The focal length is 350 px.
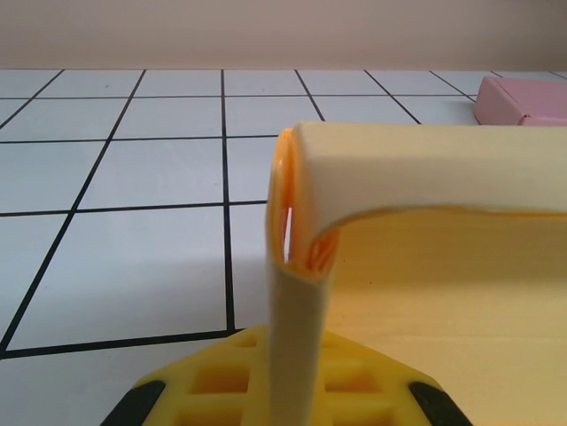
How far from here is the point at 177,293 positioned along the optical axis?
180 millimetres

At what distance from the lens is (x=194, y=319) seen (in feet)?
0.553

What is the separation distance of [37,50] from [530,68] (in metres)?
0.736

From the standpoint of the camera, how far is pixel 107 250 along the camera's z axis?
0.202 meters

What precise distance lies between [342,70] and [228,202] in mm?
334

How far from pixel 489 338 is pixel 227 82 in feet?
1.295

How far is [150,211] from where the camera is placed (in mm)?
231

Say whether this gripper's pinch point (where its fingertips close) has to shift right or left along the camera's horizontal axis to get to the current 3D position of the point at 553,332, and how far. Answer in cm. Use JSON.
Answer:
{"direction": "right", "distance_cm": 9.3}

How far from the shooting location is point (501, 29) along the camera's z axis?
524 mm

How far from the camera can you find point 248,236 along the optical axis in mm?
217

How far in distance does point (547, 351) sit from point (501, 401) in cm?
2.4

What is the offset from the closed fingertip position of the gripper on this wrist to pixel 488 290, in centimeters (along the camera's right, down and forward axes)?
(6.5, -1.0, 1.8)

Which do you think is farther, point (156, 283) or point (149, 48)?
point (149, 48)

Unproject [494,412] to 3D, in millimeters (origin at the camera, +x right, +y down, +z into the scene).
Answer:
(76, 70, 124)

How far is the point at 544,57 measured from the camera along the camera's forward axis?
1.833 feet

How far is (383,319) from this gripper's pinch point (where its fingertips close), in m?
0.035

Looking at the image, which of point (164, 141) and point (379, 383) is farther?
point (164, 141)

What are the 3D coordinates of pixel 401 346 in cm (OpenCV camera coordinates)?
(3.9, 4.3, 11.5)

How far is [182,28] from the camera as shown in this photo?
1.527 ft

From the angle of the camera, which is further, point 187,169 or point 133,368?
point 187,169

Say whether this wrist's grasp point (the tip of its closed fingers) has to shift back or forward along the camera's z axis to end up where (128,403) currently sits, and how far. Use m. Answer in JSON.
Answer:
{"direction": "back", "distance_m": 0.037}

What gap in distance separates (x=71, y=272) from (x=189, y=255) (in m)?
0.063

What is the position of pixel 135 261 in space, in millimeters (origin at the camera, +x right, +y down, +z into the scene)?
(-82, 26, 196)

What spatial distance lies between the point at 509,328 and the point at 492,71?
0.532 metres

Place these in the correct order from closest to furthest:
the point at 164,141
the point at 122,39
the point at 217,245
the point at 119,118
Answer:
the point at 217,245 < the point at 164,141 < the point at 119,118 < the point at 122,39

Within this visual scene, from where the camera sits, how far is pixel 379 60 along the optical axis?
0.525 meters

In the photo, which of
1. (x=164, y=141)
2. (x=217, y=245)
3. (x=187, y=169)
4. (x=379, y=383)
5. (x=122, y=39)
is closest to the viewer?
(x=379, y=383)
